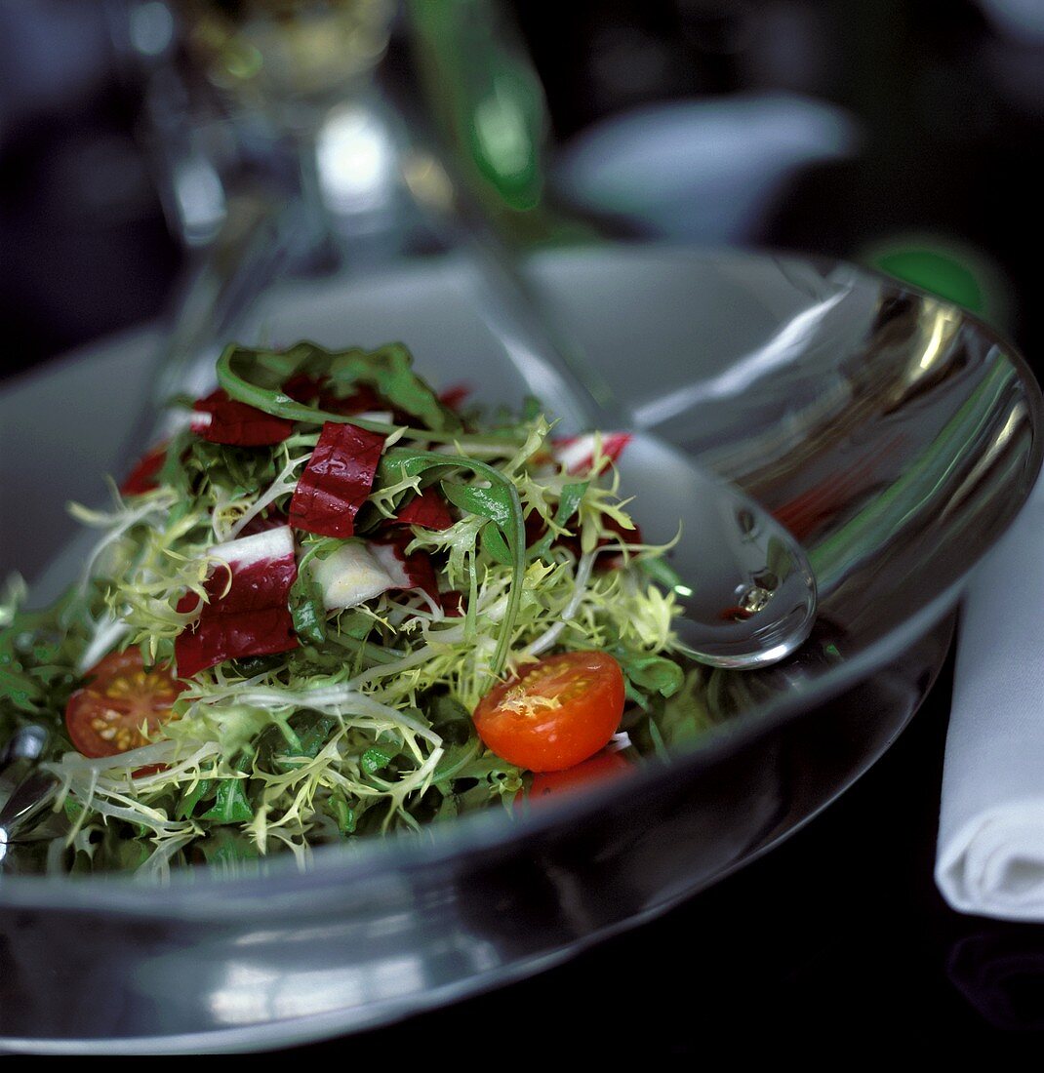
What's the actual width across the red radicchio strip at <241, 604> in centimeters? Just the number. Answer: 2.1
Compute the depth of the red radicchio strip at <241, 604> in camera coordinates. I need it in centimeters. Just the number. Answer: 35.1
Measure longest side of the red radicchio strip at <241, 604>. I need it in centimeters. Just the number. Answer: 3.5
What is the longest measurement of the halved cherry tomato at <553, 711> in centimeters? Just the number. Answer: 2.9
